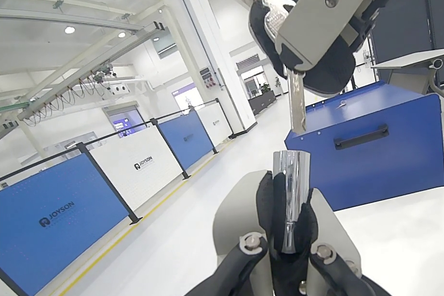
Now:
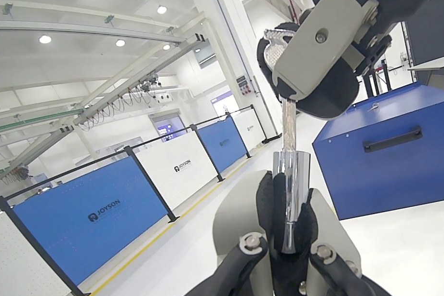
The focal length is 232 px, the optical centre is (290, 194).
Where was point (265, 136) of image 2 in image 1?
[232, 131]
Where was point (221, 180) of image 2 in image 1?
[186, 177]
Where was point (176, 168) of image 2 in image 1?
[136, 166]
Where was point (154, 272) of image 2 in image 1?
[117, 278]
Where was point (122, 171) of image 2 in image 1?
[75, 170]
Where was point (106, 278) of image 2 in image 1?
[63, 288]
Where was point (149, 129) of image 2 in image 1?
[103, 123]
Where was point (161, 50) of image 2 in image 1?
[116, 38]
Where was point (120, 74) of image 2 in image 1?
[70, 63]
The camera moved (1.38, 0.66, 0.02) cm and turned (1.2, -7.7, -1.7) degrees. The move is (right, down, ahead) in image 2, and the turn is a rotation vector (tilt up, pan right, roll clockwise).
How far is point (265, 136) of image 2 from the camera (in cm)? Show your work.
Same point in image 1: (232, 131)
Lens distortion: small
Corrected for the turn = (232, 131) rotated by (-1.2, 7.7, 1.7) degrees = (266, 136)
Shift in x = 266 - 265 = 1 px, too small to triangulate
Depth ≈ 677.8 cm
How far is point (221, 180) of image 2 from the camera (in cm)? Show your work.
Same point in image 1: (186, 177)
Lens distortion: small
Corrected for the turn = (186, 177) rotated by (-1.2, 7.7, 1.7) degrees = (222, 180)
Shift in x = 222 - 221 = 1 px, too small to triangulate
Depth ≈ 459.0 cm
